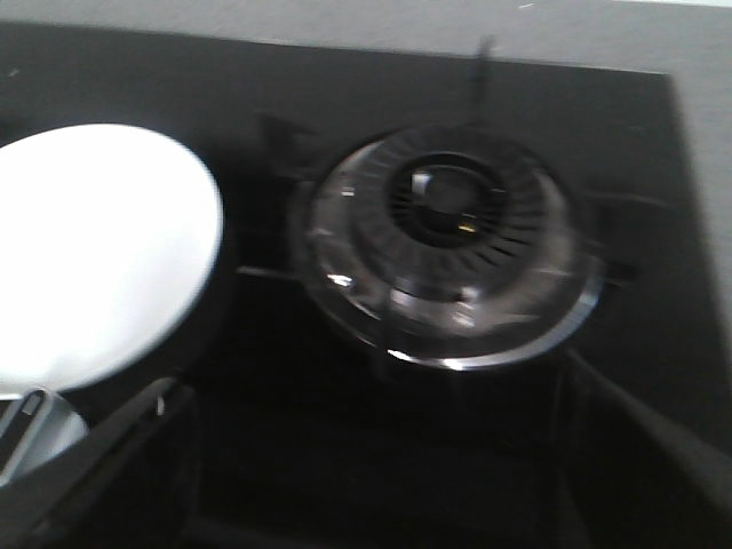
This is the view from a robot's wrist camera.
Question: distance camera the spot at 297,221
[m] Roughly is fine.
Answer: about 0.34 m

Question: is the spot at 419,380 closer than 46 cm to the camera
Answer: yes

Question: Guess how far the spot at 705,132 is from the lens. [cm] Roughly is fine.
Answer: about 39 cm

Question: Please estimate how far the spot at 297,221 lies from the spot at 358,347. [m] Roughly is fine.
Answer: about 0.09 m

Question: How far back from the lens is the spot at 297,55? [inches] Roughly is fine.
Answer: about 18 in

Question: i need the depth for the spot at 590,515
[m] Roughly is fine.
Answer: about 0.10 m

